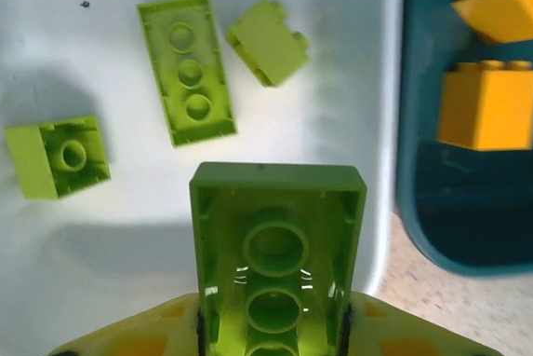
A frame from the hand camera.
Operator: Sorting the image centre and the long green brick at (179, 33) by x ascending, which comes first, the centre or the object? Return JSON.
Robot: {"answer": "the object"}
Operator: If you extend the line from the long green brick at (179, 33) through the orange-yellow lego at (492, 97) beyond the orange-yellow lego at (492, 97), does it keep heading left or right horizontally? Return JSON.
Robot: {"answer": "right"}
Operator: If I poke the orange-yellow lego at (492, 97) on its right side, will it slide toward the centre of the photo? Return JSON.
Robot: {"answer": "yes"}
